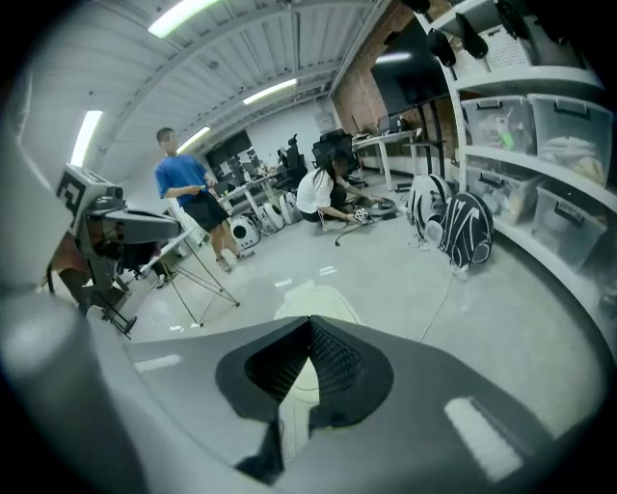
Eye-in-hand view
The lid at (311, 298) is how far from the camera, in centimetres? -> 89.2 centimetres
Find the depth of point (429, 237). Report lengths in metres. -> 0.844 metres
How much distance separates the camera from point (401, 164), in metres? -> 2.020 metres
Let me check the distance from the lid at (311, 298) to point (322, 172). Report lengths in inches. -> 40.9 inches
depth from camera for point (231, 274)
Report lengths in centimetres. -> 150.7 centimetres
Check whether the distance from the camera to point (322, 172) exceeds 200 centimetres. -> nope
